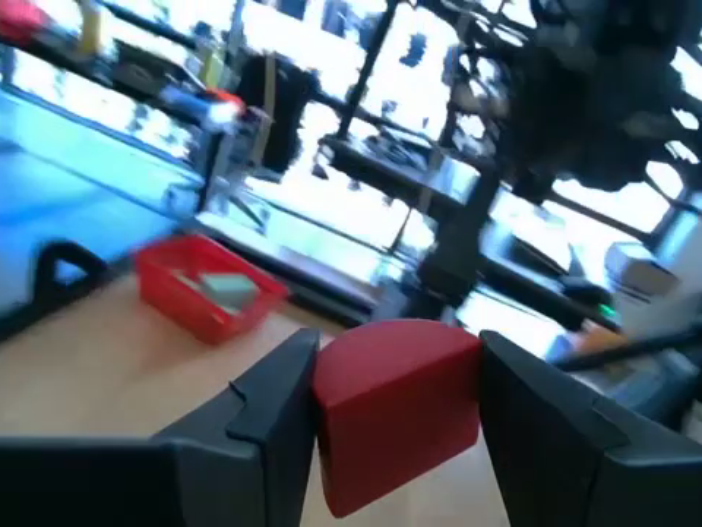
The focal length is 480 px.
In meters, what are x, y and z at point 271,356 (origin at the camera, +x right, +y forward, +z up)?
(-0.014, 0.085, -0.017)

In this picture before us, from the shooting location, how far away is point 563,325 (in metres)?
1.034

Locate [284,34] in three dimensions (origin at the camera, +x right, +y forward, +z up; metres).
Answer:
(-0.457, 3.230, 1.563)

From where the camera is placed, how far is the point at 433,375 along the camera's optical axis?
3.61 inches

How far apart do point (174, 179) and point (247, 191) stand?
71.4 cm

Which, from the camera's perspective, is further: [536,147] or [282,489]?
[536,147]

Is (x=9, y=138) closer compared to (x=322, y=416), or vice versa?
(x=322, y=416)

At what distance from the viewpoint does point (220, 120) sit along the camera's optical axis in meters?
2.065

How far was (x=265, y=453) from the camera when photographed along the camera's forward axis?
58mm

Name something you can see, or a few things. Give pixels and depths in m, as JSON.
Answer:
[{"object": "smooth red block", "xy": [397, 394], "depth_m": 0.088}]

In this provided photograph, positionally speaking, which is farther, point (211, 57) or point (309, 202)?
point (309, 202)

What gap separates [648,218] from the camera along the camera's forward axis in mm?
3287

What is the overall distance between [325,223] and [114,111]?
179.5 centimetres

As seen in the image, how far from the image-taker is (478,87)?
0.254 metres

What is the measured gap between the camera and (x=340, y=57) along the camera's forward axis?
322.1 centimetres

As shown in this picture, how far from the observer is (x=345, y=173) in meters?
1.168

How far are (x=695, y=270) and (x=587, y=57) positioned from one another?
3344 millimetres

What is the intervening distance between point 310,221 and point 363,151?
2.347 metres
